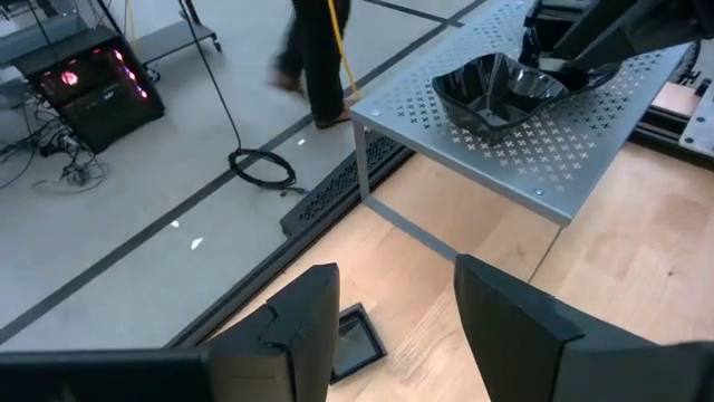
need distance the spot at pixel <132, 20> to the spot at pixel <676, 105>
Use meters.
Approx. 3.4 metres
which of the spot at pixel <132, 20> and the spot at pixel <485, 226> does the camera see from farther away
The spot at pixel <132, 20>
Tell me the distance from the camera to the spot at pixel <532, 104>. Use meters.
Approx. 0.3 metres
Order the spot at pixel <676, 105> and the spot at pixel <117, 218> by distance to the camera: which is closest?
The spot at pixel <676, 105>
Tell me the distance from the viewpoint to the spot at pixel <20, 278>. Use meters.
Approx. 1.5 metres
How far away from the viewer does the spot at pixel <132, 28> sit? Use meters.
Approx. 2.7 metres
